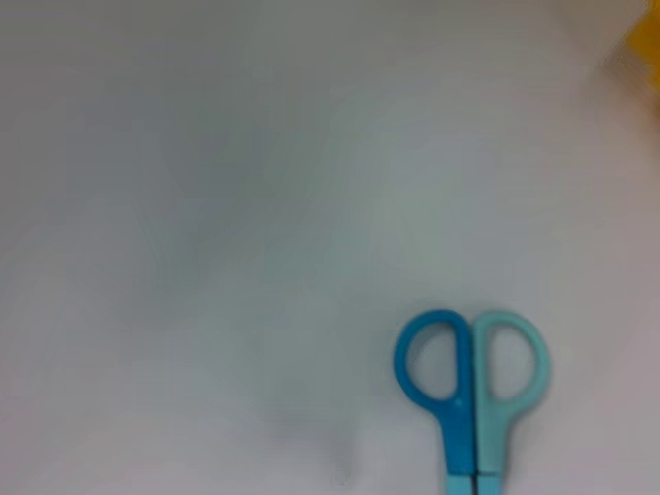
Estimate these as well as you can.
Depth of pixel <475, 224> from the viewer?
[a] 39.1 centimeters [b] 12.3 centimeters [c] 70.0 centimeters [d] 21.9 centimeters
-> d
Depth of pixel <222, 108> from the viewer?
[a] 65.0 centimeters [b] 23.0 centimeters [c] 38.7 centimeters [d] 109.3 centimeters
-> b
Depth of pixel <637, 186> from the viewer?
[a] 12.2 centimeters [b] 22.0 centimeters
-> b
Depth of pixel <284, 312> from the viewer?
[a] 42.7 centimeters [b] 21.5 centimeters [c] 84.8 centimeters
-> b
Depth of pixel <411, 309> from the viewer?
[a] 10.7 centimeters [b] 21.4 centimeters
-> b
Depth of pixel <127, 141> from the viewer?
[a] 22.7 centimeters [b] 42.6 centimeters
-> a
